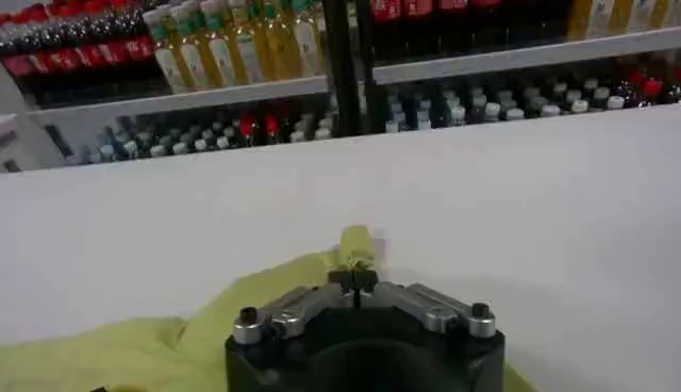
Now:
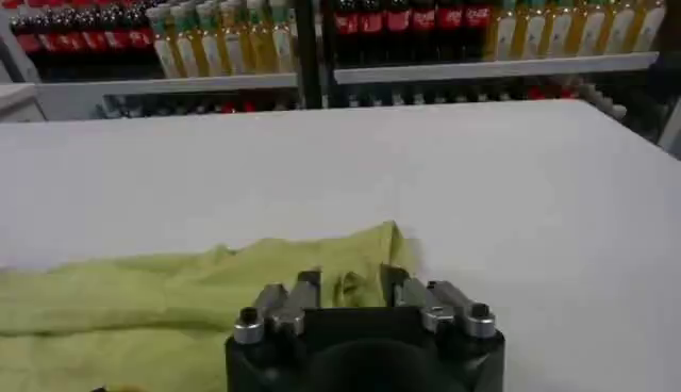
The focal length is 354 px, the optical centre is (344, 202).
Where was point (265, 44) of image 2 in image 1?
[285, 42]
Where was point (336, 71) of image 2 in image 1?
[375, 70]
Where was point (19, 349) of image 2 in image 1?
out of view
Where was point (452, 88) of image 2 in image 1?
[521, 79]
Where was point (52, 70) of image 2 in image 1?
[50, 94]
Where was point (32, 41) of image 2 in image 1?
[22, 63]
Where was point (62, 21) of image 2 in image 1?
[51, 37]
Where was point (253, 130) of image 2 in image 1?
[271, 179]
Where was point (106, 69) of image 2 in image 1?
[107, 88]
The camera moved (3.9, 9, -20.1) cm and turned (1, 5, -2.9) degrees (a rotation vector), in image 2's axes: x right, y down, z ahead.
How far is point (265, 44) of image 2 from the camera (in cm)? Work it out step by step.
In image 1: (285, 42)
Lens distortion: small
Without the rotation = (285, 42) rotated by (-1, -5, 2.9) degrees = (261, 43)
Parallax in x = 261 - 265 = -4 px, too small to triangulate
Depth ≈ 101.6 cm
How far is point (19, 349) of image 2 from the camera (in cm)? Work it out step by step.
In image 1: out of view, so can't triangulate
Depth ≈ 24.1 cm
